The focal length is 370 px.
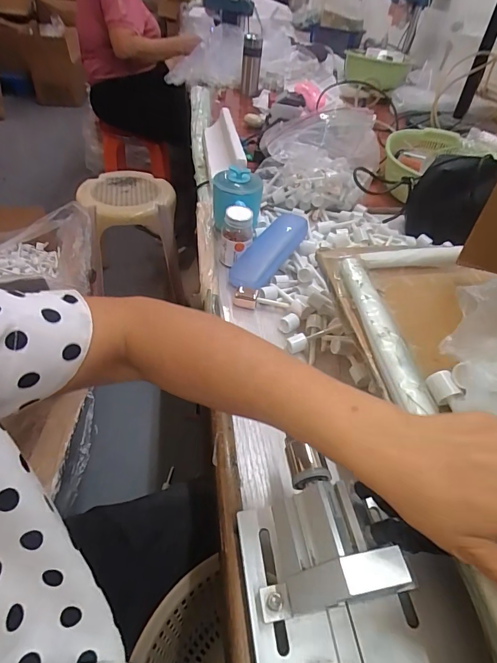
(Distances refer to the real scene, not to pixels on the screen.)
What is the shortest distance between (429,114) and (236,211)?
1014 mm

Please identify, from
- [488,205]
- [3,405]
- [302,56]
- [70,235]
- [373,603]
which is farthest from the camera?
[302,56]

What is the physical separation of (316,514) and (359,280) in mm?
229

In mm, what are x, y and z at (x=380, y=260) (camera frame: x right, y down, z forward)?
(148, -80, 417)

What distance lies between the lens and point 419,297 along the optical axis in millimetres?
390

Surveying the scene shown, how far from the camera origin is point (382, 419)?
0.693 ft

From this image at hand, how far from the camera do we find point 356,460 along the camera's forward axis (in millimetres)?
207

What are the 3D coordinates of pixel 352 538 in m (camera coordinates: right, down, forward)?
(0.066, 0.131, 0.235)

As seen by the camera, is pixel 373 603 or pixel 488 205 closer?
pixel 373 603

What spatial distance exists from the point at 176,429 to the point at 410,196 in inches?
36.72

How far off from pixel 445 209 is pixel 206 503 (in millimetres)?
615

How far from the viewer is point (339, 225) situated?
628 mm

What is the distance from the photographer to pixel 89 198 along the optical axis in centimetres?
124.2

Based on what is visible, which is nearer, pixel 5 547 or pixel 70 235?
pixel 5 547

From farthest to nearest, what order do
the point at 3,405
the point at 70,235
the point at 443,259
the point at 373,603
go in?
the point at 70,235, the point at 443,259, the point at 373,603, the point at 3,405

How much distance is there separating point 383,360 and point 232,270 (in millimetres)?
284

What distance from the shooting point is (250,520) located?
0.299 meters

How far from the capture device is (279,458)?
1.204 ft

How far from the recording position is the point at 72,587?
0.204 meters

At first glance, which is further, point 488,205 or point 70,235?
point 70,235

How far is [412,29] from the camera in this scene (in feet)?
5.420

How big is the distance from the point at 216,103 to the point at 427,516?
1515mm

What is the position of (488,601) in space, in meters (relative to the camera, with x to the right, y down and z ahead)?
(0.130, 0.146, 0.202)
